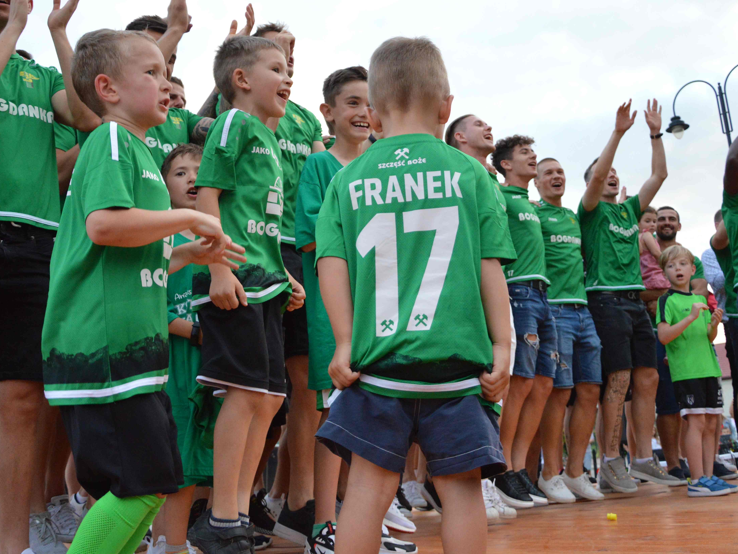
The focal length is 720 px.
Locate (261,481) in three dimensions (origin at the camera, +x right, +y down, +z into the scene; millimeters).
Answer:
(-625, 1190, 4275)

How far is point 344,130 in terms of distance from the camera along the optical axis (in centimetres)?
371

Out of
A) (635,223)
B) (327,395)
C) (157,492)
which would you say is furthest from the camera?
(635,223)

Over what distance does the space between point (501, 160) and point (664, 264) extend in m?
1.64

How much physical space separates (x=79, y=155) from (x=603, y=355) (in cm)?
428

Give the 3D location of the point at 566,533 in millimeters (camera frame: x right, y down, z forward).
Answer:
(931, 1206, 3425)

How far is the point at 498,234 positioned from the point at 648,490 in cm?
443

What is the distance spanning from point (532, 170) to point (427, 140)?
3.41 meters

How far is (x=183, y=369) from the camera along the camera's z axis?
3152mm

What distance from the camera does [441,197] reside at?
1.98m

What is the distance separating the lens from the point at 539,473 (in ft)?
19.6

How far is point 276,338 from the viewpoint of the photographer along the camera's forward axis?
285cm

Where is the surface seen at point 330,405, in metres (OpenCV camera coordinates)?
(-0.11, 0.37, 2.11)

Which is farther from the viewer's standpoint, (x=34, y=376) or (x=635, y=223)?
(x=635, y=223)

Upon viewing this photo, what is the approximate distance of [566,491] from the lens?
16.3 feet

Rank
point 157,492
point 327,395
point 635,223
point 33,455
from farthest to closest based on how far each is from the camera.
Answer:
point 635,223, point 327,395, point 33,455, point 157,492

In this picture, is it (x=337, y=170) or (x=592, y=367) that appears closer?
(x=337, y=170)

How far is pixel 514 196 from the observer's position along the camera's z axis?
5.09 meters

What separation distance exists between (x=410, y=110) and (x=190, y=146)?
1.72 metres

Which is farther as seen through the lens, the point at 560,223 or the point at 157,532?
the point at 560,223

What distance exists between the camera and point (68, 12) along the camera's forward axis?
10.5 feet

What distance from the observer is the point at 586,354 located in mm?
5201

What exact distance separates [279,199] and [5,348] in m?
1.16
